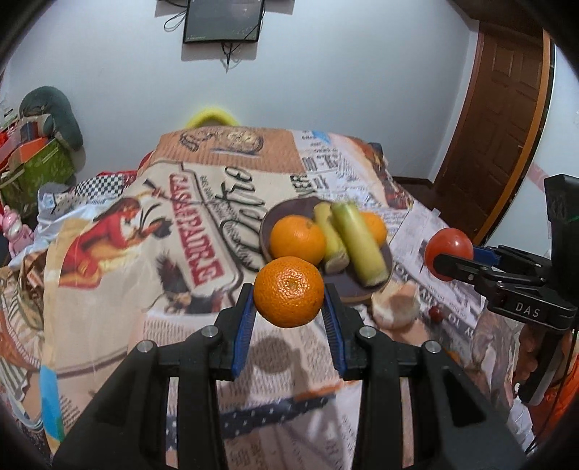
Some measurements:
The camera is separated from the small dimpled orange mandarin at column 288, row 291 by 98 mm.
The distance from the surface at column 155, row 127 to the small dimpled orange mandarin at column 288, row 291 is 1358 mm.
The distance between the lens and the surface at column 176, row 295 is 218 mm.
The depth of the surface at column 475, row 226 is 1480 mm.
Along the camera's viewing axis, the surface at column 421, row 86 is 1253 mm out.
The surface at column 259, row 48 lies at roughly 894 mm from the camera.
